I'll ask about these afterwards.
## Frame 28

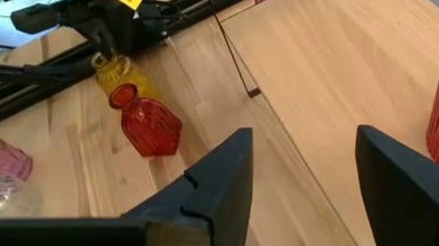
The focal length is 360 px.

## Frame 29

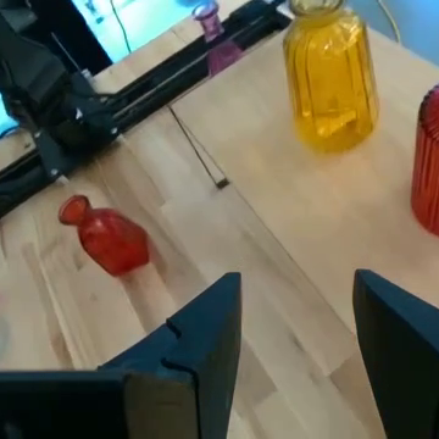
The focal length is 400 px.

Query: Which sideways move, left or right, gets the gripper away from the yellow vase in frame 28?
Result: right
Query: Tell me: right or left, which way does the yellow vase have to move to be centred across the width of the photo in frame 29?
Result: left
